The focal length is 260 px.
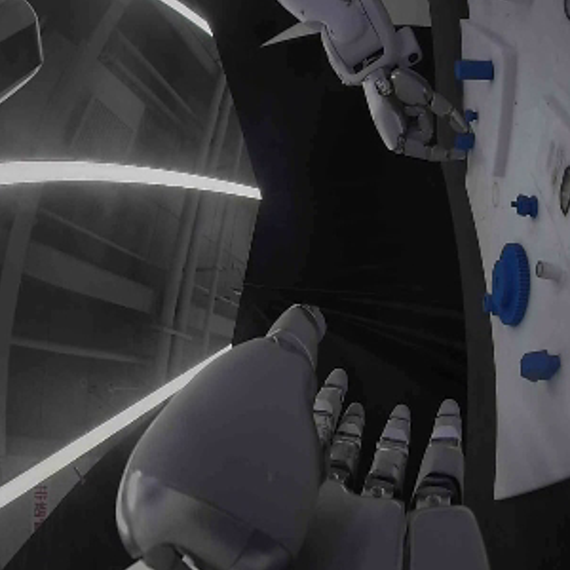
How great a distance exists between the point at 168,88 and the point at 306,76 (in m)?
1.973

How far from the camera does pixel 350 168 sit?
131.5 cm

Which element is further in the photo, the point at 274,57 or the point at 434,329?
the point at 274,57

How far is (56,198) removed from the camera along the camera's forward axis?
4.906 feet

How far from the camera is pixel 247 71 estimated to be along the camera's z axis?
1332 millimetres

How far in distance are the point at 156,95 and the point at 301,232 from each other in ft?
6.974

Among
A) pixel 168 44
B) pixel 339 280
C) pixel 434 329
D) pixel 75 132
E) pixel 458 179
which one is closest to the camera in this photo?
pixel 458 179

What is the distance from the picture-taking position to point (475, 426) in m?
0.261

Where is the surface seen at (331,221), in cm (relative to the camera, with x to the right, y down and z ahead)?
(24.5, -27.0, 136.5)

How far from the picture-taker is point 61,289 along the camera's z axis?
154.3 cm

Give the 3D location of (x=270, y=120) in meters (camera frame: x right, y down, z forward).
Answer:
(-0.075, -0.782, 1.454)

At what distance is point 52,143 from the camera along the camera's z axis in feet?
4.777

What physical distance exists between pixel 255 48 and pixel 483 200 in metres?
1.396

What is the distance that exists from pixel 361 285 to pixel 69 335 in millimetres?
2066

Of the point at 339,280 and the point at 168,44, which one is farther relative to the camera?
the point at 168,44

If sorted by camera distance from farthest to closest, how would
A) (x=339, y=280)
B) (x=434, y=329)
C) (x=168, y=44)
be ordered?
(x=168, y=44) > (x=339, y=280) > (x=434, y=329)

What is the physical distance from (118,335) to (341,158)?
1992 millimetres

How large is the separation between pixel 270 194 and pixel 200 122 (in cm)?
174.2

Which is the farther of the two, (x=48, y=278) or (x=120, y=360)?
(x=120, y=360)

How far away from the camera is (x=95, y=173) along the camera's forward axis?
1249 mm

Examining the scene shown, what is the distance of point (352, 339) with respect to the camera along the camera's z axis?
1.034 metres

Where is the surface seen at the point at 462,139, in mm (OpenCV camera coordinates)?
(228, -154, 278)

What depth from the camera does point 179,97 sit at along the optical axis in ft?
8.244
